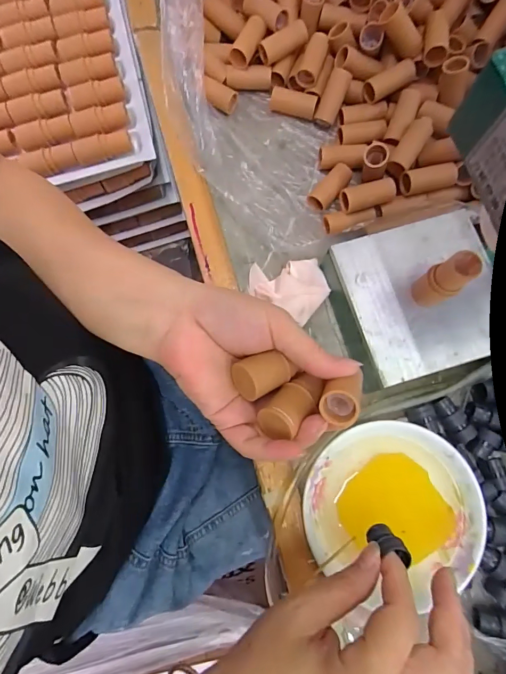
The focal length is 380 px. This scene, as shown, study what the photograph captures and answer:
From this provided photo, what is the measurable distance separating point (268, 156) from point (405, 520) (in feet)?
1.148

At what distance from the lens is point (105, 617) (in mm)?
352

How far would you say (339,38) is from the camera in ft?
1.171

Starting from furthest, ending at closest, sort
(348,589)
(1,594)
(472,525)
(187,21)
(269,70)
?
(269,70) > (187,21) > (472,525) > (348,589) > (1,594)

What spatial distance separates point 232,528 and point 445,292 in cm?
30.0

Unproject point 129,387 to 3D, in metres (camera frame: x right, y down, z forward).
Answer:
(-0.100, 0.041, 0.303)

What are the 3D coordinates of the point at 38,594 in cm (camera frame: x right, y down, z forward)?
(-11.6, 13.9, 20.3)

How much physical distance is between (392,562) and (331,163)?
0.333 meters

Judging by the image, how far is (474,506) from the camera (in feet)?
0.937

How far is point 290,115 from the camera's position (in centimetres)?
38.5

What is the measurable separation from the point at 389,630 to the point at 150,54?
20.41 inches

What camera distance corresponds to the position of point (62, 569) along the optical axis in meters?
0.221

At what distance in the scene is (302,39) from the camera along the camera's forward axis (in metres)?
0.368

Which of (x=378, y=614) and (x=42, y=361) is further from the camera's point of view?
(x=42, y=361)

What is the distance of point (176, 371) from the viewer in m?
0.219

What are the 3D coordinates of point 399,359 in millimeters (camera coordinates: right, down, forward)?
(111, 17, 286)

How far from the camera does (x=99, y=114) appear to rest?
0.388m

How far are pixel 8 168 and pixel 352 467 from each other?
351 mm

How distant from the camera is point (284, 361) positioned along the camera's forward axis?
22.9cm

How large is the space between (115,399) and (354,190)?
0.877 feet

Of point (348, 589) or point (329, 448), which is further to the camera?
point (329, 448)

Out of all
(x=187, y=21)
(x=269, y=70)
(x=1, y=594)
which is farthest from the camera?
(x=269, y=70)
